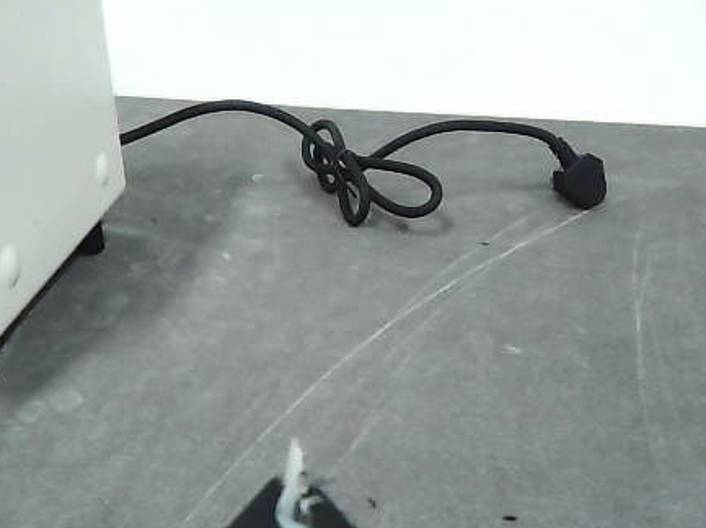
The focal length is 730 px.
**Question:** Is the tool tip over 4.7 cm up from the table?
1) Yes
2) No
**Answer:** 1)

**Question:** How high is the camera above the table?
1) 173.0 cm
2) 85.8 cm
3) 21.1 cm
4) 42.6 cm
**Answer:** 3)

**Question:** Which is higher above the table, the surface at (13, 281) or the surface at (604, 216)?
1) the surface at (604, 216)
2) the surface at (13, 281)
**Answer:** 2)

